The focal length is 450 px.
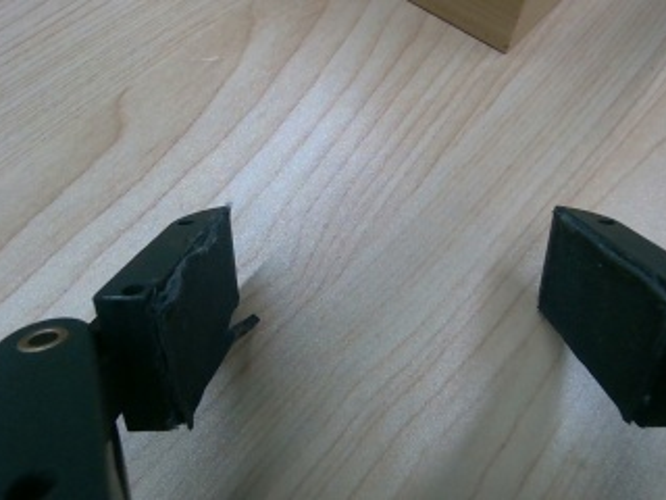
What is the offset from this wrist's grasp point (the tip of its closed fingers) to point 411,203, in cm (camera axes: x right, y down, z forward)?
(0.3, -1.4, 0.3)

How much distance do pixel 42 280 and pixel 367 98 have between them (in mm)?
95

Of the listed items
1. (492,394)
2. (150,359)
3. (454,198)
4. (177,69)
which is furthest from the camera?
(177,69)

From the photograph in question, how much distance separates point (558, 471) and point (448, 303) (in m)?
0.04

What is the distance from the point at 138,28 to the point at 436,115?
9.8cm

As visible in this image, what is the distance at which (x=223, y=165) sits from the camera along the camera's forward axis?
121 mm

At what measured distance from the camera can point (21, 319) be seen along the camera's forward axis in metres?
0.10

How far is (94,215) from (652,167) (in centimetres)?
14.6

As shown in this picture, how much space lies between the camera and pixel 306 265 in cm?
10.8

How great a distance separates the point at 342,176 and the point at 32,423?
0.09 metres

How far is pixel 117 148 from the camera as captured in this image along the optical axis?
4.93 inches

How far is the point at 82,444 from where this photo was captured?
46mm

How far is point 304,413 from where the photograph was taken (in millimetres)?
94

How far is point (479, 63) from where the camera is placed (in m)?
0.13

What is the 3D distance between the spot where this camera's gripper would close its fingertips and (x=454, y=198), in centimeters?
2.1

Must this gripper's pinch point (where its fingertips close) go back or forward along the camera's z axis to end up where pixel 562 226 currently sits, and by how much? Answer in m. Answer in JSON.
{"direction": "back", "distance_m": 0.031}

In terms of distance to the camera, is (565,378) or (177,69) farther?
(177,69)

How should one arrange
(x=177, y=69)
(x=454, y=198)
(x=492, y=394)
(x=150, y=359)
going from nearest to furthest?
(x=150, y=359), (x=492, y=394), (x=454, y=198), (x=177, y=69)

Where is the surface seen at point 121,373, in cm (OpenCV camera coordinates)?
(-2.9, 1.7, 6.3)

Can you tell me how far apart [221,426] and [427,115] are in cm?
9.4

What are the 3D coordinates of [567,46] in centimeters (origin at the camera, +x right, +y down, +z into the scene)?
(7.3, -6.3, 13.6)

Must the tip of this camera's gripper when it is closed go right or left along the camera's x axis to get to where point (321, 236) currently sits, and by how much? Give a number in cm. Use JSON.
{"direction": "left", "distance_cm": 1.9}

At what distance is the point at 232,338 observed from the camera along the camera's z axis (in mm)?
98

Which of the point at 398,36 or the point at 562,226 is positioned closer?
the point at 562,226

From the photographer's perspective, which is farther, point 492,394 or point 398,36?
point 398,36

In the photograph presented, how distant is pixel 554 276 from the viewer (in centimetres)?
8.4

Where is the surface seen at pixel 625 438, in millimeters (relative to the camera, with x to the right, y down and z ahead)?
(60, 38, 88)
